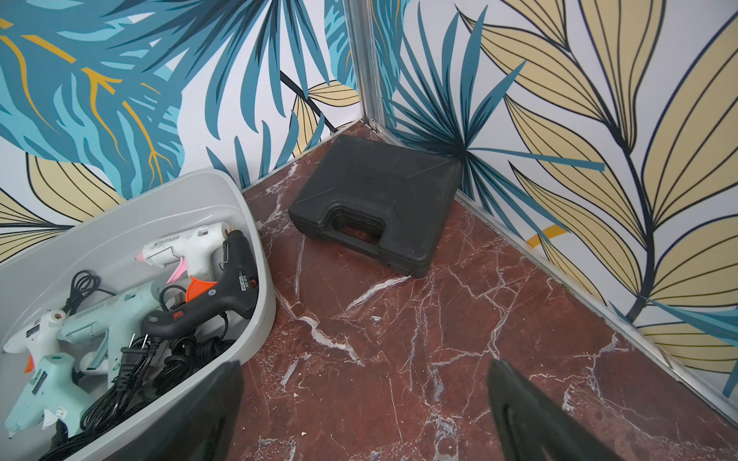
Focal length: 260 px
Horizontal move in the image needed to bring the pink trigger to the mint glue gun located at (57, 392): left.
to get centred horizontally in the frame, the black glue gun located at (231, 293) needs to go right.
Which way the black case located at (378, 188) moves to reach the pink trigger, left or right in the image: left.
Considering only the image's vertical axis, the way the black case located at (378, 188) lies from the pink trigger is up.
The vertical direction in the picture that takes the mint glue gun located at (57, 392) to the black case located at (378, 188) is up.
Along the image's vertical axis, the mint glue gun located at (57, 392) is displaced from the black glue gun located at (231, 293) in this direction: down.
